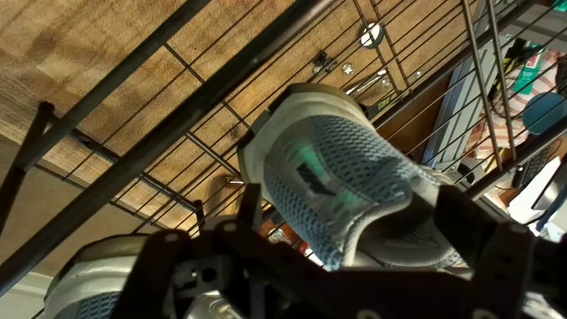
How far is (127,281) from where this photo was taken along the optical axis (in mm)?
88

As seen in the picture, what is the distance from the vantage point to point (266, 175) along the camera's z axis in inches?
7.11

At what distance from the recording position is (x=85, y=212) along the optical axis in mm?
189

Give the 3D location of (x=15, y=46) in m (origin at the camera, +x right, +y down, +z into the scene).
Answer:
(-0.331, -0.140, 0.398)

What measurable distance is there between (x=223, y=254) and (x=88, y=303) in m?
0.124

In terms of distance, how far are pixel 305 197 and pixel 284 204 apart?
21 millimetres

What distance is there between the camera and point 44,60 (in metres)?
0.416

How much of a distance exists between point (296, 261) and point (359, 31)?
0.520 metres

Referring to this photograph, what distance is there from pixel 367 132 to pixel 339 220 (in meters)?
0.059

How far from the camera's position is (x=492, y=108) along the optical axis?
742mm

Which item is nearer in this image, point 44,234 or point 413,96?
point 44,234

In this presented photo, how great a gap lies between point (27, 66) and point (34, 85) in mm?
25

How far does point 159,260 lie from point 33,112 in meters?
0.477

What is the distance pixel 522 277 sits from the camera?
0.085m

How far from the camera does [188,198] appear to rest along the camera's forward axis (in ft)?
2.003

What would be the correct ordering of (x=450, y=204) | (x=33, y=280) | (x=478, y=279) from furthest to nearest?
1. (x=33, y=280)
2. (x=450, y=204)
3. (x=478, y=279)

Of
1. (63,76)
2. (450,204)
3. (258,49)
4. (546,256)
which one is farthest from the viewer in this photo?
(63,76)

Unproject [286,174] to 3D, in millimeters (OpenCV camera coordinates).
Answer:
(0, 7, 161)

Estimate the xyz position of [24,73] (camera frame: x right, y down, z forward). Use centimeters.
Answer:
(-33.5, -11.1, 41.7)

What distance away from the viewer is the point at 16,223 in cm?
141.9

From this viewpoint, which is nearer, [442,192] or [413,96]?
[442,192]

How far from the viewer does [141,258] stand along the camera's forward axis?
3.83 inches

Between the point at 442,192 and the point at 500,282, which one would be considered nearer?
the point at 500,282
